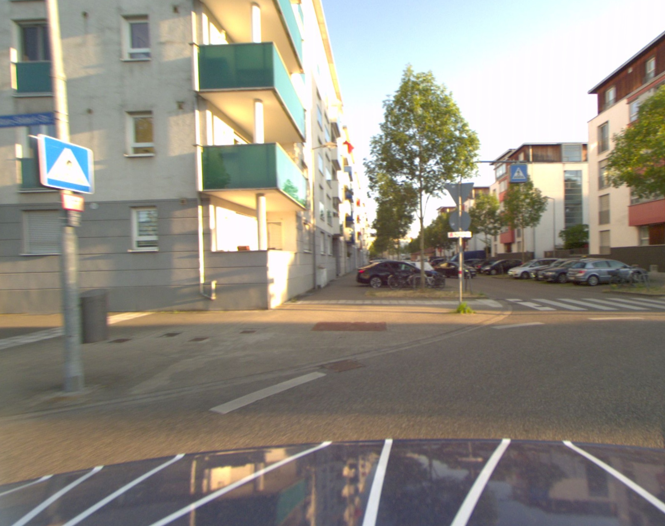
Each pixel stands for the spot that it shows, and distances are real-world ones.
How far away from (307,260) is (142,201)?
703cm

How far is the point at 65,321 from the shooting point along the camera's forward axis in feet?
36.8

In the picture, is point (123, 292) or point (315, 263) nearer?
point (123, 292)

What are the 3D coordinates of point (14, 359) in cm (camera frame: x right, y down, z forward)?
(-555, 171, 725)

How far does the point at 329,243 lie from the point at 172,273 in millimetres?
14496

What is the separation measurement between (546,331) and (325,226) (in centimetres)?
1652

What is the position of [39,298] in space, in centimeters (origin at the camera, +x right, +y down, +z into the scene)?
(-858, 108, 1206)

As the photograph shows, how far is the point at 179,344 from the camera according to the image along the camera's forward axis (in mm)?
7893

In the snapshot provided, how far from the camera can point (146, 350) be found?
7496 mm

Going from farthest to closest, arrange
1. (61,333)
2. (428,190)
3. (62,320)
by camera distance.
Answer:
1. (428,190)
2. (62,320)
3. (61,333)

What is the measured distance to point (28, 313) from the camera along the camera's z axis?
12.1 meters

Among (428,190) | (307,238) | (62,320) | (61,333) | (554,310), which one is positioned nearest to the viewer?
(61,333)

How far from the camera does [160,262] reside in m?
11.3

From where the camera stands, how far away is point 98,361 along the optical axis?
691 centimetres

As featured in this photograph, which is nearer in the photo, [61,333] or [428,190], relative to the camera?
[61,333]

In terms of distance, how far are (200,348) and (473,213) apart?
35854 mm

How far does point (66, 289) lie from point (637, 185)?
2086cm

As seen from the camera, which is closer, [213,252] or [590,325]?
[590,325]

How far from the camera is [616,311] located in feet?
32.7

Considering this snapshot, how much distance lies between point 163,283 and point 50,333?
267 centimetres

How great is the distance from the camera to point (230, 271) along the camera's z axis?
1084 centimetres

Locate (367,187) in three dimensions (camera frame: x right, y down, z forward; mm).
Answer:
(1632, -3255, 14943)

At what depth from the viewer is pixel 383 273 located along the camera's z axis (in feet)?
59.7
